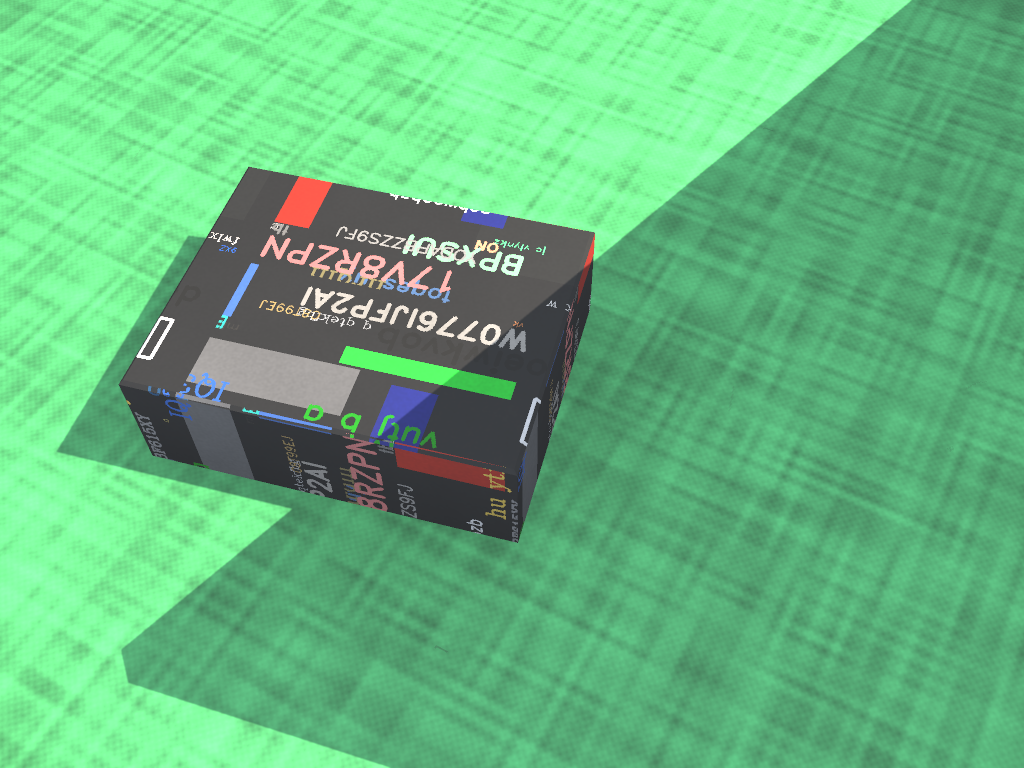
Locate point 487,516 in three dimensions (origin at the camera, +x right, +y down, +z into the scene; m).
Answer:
(-0.005, 0.027, 0.232)

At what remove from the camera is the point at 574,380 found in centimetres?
26.3

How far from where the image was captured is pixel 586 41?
1.107 ft

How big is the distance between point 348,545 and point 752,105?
0.560 ft

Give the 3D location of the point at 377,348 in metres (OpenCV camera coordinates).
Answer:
(-0.027, -0.007, 0.234)

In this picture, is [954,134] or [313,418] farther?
[954,134]

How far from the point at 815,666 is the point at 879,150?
0.15m

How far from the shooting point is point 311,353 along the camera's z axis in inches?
9.18

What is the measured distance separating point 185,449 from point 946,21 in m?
0.25

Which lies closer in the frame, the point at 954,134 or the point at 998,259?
the point at 998,259

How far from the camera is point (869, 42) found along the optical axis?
1.101 ft

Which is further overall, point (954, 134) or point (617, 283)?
point (954, 134)

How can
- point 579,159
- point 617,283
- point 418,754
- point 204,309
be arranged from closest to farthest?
point 418,754 < point 204,309 < point 617,283 < point 579,159

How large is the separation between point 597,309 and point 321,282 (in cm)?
6.9

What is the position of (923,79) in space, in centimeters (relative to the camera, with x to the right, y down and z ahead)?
(11.7, -8.6, 32.5)

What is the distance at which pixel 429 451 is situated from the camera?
0.22 meters

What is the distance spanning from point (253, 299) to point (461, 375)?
0.161ft

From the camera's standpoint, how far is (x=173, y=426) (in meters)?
0.24

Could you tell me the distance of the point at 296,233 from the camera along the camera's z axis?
0.25 metres

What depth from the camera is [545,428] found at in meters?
0.24

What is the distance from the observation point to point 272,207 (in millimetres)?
258

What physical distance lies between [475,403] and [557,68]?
14.3cm

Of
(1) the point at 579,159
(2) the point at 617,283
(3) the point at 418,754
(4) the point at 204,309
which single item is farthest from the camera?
(1) the point at 579,159
